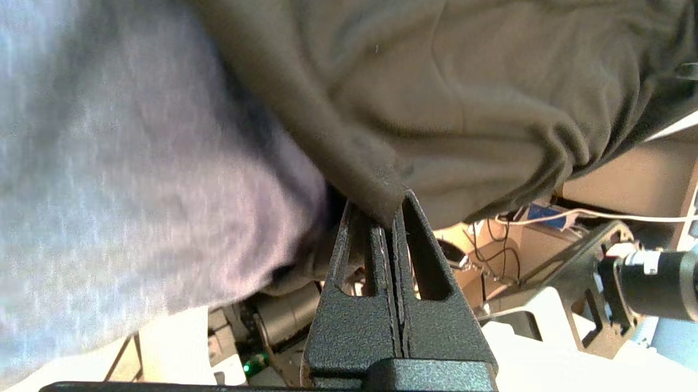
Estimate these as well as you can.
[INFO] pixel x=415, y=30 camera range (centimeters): 13
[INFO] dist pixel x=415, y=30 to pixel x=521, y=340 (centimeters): 28
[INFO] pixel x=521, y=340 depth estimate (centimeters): 30
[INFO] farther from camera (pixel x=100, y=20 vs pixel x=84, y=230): pixel x=84, y=230
